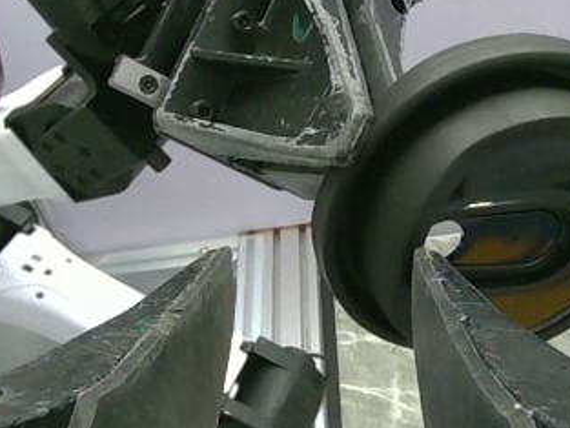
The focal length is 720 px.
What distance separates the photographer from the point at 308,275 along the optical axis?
783mm

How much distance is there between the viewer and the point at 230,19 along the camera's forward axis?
21.4 cm

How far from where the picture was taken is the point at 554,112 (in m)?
0.143

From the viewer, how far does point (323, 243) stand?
0.544ft

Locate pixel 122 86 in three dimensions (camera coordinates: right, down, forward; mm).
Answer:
(-48, -38, 218)

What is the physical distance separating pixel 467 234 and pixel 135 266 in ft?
2.321

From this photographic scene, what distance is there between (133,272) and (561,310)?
2.272 feet

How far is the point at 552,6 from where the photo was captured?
64.1 centimetres

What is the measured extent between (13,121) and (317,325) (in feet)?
1.429

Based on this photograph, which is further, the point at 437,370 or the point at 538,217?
the point at 538,217

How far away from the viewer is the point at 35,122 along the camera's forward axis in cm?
35.9

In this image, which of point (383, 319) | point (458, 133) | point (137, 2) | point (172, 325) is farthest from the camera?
point (137, 2)

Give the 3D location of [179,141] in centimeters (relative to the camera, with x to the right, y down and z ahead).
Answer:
(-3.1, -2.1, 21.2)

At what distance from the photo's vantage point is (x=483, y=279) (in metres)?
0.173

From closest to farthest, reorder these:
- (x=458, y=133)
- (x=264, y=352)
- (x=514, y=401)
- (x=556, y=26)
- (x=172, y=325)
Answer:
1. (x=514, y=401)
2. (x=172, y=325)
3. (x=458, y=133)
4. (x=264, y=352)
5. (x=556, y=26)

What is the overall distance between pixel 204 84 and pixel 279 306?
22.20 inches

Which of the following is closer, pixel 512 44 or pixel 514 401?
pixel 514 401

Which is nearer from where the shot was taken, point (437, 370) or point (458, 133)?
point (437, 370)

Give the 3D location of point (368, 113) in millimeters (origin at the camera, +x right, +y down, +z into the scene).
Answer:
(18, -22, 154)

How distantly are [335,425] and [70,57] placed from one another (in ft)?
1.469

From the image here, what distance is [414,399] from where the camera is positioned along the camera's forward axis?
658 millimetres

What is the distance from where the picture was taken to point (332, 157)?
15.8 cm

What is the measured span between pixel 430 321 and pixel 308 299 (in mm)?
644
